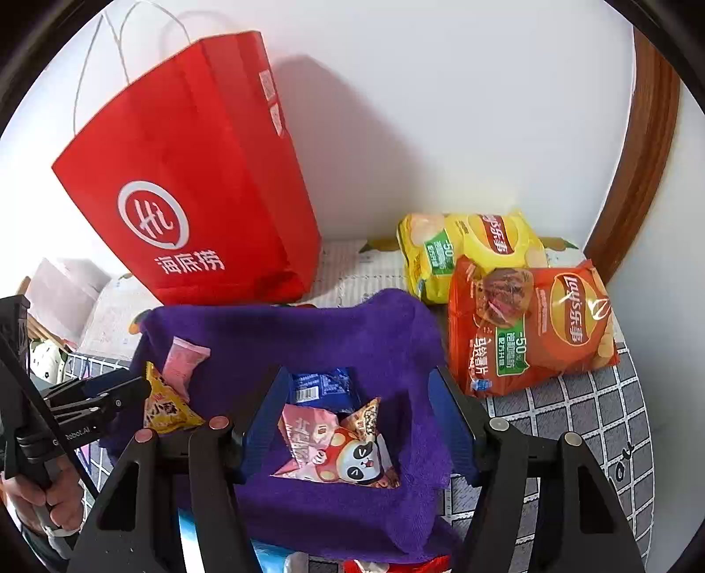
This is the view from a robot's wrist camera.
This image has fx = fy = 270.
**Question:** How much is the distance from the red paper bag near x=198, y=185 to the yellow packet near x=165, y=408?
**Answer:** ~0.20 metres

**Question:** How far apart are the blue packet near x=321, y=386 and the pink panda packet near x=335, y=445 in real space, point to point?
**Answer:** They're about 0.07 metres apart.

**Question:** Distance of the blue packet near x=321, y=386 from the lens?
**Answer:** About 0.22 metres.

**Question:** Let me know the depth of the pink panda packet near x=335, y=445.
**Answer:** Looks like 0.16 metres.

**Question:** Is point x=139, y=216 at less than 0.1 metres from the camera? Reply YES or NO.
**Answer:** NO

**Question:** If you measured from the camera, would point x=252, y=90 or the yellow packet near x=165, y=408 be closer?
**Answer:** I'd say point x=252, y=90.

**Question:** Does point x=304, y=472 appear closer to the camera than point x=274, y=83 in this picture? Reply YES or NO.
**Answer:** YES

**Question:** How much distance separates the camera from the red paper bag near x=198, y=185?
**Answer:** Somewhere near 0.16 metres.

